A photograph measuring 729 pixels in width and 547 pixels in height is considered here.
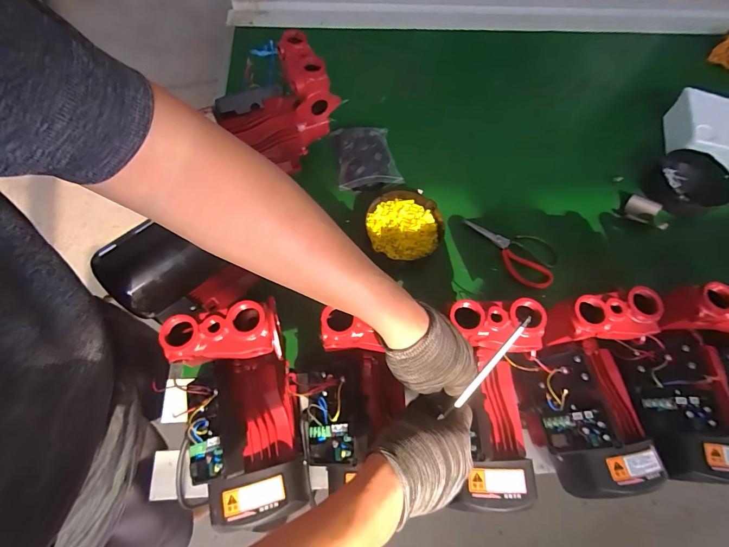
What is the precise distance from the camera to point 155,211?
275mm

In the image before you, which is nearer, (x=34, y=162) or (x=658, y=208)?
(x=34, y=162)

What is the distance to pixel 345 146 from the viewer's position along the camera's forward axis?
71.2 centimetres

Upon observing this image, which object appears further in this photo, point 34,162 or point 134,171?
point 134,171

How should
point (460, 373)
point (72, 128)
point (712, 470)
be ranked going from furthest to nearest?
point (712, 470), point (460, 373), point (72, 128)

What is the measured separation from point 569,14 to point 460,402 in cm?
107.3

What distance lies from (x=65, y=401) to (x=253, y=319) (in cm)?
19.0

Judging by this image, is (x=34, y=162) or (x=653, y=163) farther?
(x=653, y=163)

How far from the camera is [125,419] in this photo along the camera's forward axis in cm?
42.2

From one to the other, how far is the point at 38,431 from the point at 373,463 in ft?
0.866

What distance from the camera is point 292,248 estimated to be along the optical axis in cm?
29.1

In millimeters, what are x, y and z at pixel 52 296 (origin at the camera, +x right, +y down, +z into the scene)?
(-241, 18, 274)

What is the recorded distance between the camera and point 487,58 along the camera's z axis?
2.863ft

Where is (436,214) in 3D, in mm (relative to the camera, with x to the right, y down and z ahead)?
(135, -111, 663)

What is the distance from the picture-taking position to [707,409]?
0.448 meters

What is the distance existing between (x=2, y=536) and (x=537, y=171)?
99.5 centimetres

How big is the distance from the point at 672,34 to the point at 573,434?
3.364 ft

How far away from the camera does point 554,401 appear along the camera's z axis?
474 millimetres

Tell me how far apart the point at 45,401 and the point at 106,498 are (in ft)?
0.727

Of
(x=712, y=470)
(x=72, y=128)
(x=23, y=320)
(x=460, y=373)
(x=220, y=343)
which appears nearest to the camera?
(x=72, y=128)

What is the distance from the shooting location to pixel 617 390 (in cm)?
48.3

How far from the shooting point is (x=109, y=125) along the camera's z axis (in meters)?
0.224

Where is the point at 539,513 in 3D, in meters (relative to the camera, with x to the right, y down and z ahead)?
(0.532, 0.730, 1.078)
